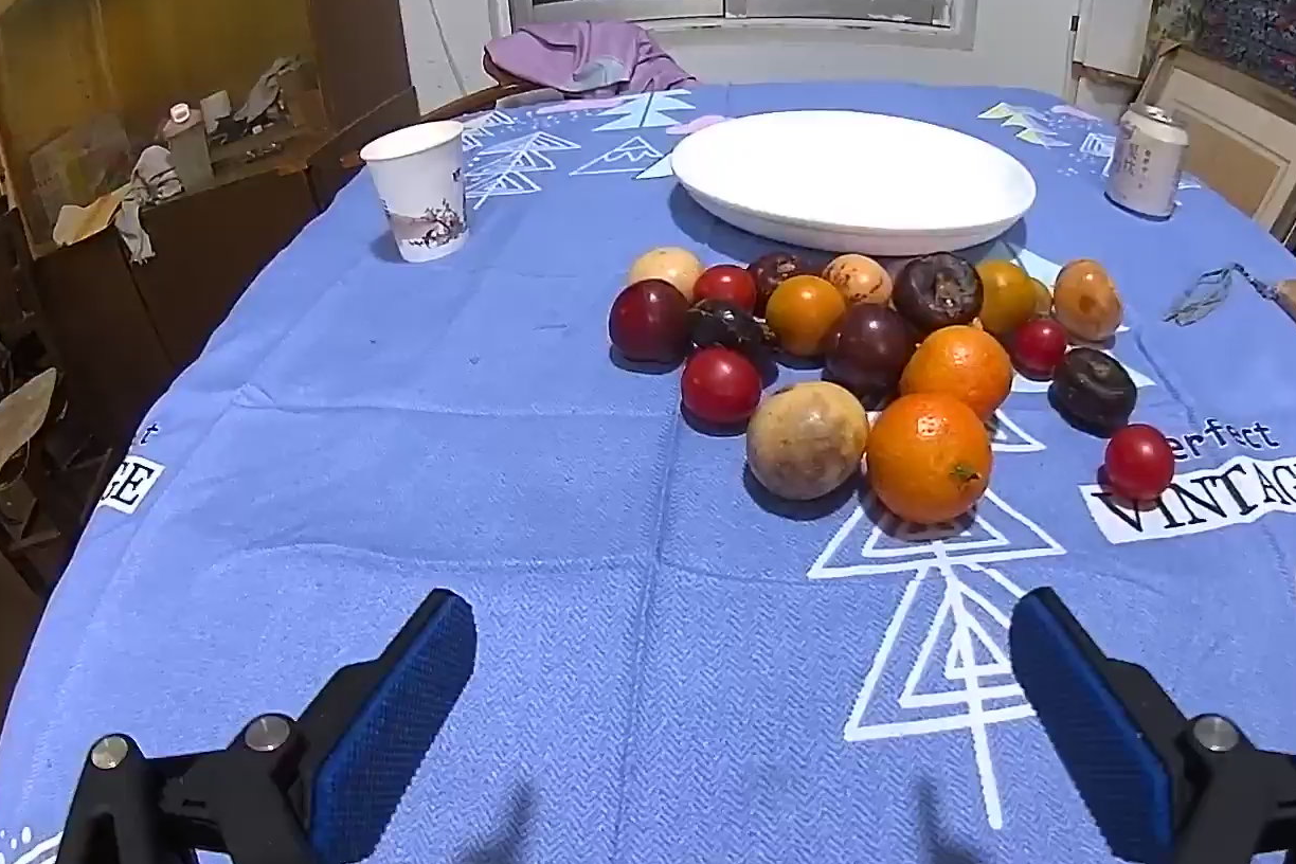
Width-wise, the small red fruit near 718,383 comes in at 3.2 cm.
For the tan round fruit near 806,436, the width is 4.2 cm.
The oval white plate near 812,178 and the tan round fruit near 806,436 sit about 30.9 cm from each other.
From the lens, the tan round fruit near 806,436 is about 22.0 cm away.
